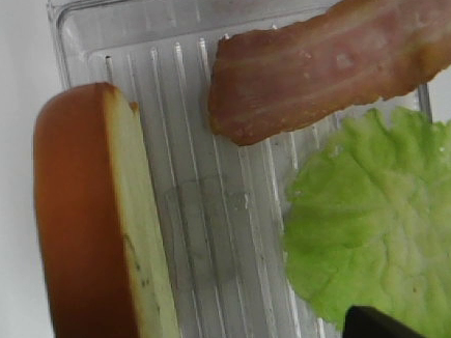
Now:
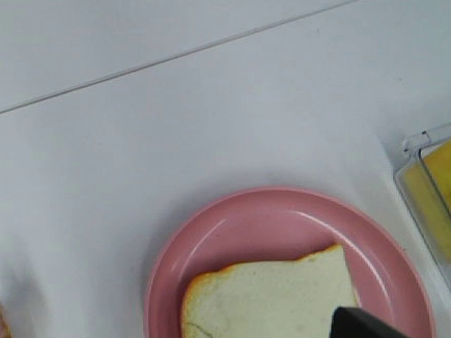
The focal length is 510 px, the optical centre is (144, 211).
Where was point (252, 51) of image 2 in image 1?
out of view
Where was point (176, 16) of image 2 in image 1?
out of view
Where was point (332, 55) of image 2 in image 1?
out of view
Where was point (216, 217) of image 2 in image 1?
out of view
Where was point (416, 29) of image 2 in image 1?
out of view
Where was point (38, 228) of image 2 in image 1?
out of view
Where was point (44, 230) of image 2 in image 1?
out of view
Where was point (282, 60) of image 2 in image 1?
out of view
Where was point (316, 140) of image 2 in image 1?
out of view
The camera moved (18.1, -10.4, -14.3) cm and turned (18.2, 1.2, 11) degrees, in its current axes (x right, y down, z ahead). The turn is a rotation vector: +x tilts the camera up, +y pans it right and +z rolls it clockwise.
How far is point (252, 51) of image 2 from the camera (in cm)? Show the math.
Same point in image 1: out of view, so can't triangulate
Estimated depth ~ 45.4 cm
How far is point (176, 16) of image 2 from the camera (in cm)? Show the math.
Same point in image 1: out of view, so can't triangulate
Estimated depth ~ 46.2 cm
